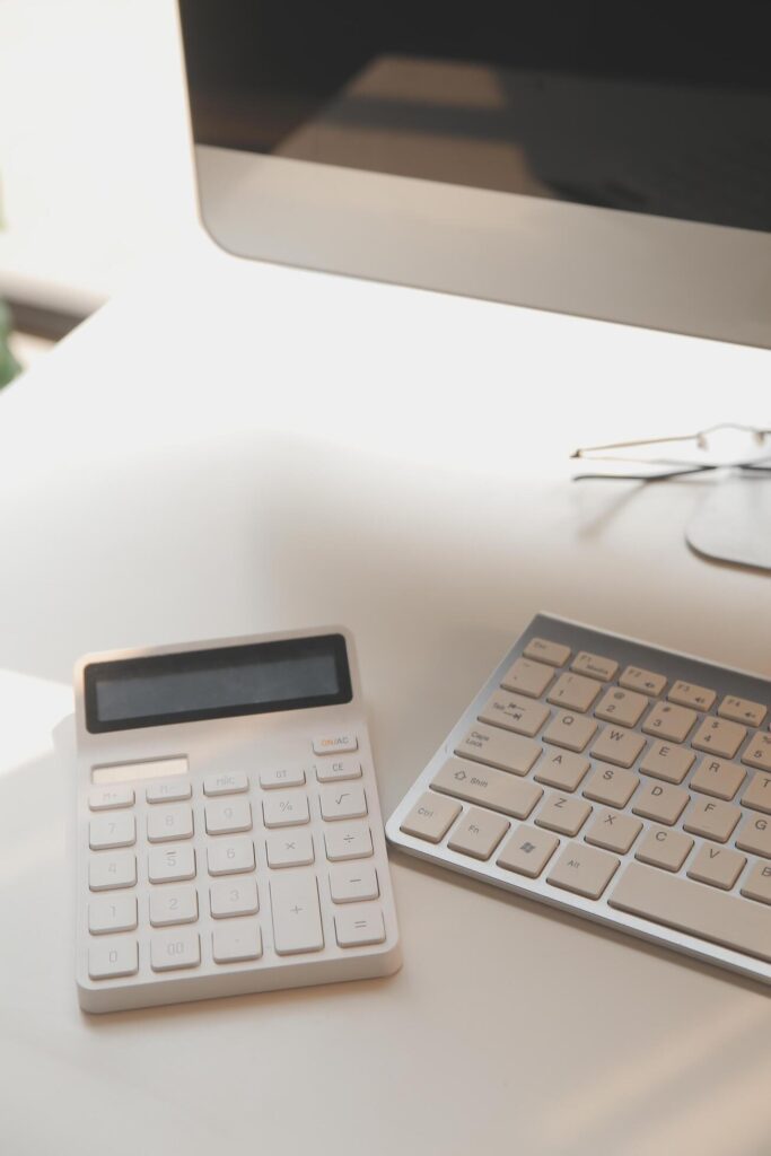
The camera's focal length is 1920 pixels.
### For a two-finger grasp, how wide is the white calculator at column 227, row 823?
approx. 111 millimetres

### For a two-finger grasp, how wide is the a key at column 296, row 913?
approx. 16 millimetres

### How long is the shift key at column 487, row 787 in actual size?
approx. 39 millimetres

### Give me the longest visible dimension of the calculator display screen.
approx. 103 millimetres

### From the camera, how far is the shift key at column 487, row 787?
approx. 717 millimetres

